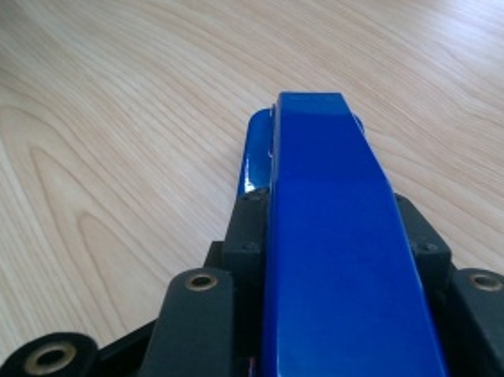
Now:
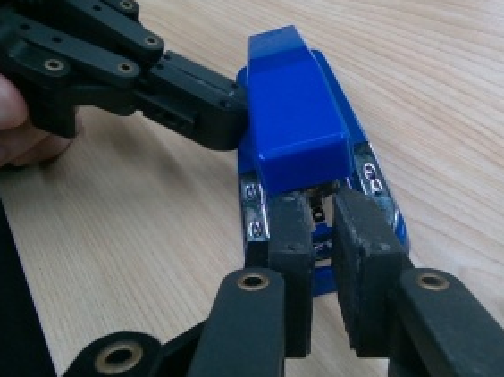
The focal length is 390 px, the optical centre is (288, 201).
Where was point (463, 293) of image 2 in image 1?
on the gripper
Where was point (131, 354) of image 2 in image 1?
on the gripper
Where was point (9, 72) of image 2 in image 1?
out of view
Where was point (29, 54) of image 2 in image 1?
out of view
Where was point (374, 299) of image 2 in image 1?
on the gripper
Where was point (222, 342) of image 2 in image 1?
on the gripper
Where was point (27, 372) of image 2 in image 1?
out of view
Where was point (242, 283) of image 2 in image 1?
on the gripper
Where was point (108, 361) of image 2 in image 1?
on the gripper
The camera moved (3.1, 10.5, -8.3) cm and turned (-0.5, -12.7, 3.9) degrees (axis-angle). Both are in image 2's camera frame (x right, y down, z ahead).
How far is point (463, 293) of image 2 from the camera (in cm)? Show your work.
Same point in image 1: it moves with the camera, so can't triangulate
Depth by eye ≈ 6.5 cm
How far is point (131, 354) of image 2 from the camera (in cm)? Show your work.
Same point in image 1: it moves with the camera, so can't triangulate
Depth by eye ≈ 5.8 cm
